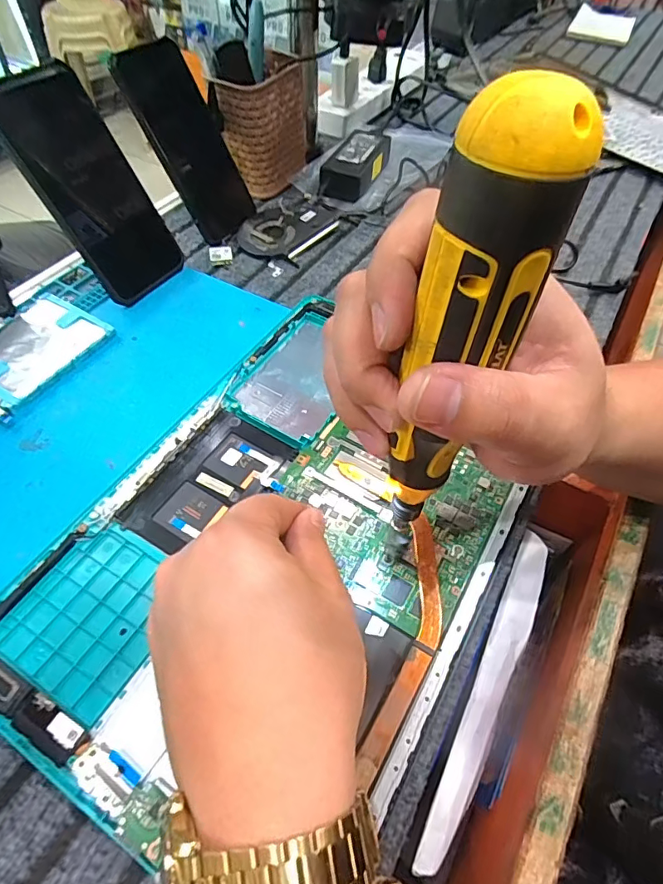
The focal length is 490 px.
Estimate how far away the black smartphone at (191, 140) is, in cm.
45.5
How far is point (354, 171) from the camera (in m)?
0.540
